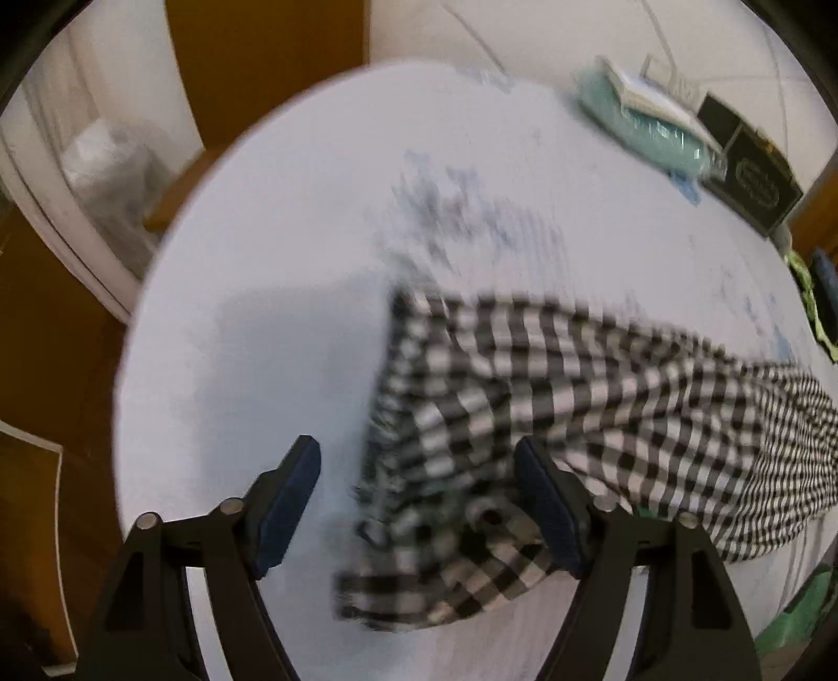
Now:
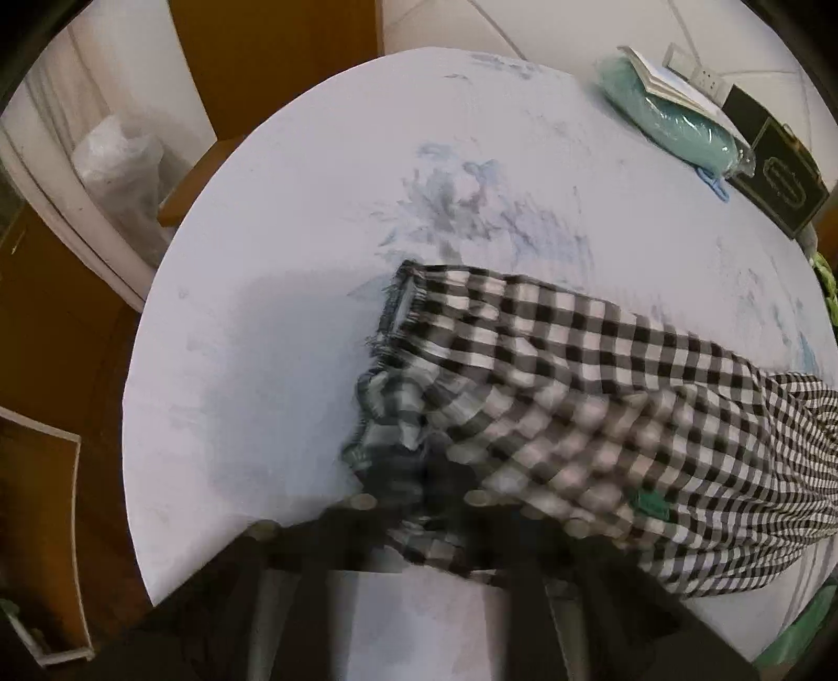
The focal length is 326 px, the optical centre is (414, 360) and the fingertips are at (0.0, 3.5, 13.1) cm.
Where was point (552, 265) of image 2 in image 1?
[530, 263]
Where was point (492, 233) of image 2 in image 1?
[474, 233]
